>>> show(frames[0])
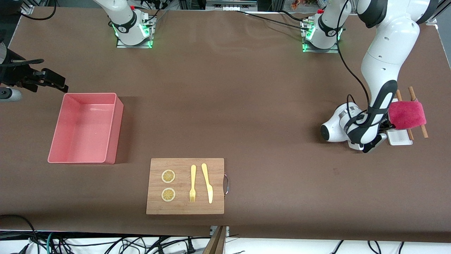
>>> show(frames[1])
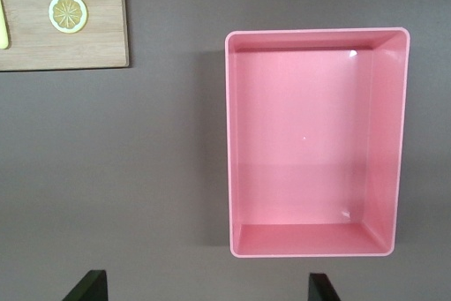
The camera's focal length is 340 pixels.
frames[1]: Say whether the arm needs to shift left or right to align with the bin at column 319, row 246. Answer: right
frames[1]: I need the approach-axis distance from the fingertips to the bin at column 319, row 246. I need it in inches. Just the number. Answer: 13.6
